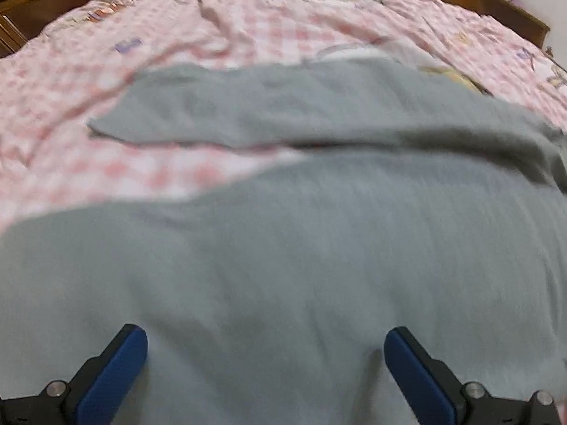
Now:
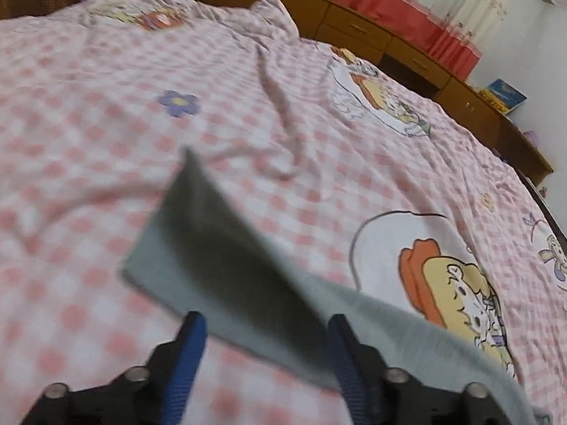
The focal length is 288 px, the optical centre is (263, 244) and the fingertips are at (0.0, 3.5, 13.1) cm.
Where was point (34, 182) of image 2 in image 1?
[27, 127]
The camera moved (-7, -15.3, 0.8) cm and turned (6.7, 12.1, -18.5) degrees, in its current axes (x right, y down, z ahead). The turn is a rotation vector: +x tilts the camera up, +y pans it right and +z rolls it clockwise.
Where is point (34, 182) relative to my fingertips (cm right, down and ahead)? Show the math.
In image 1: (27, 127)
Lens distortion: too large to triangulate
Depth by eye ≈ 19.0 cm
Right of the camera ≈ -20.3 cm
Down from the camera ≈ -5.5 cm
From the fingertips = (right, down, depth) − fingertips = (-20.3, -5.5, 19.0) − (0.0, 3.5, 13.1) = (-20.3, -9.0, 5.9) cm
Would closing now pinch that exact spot? no
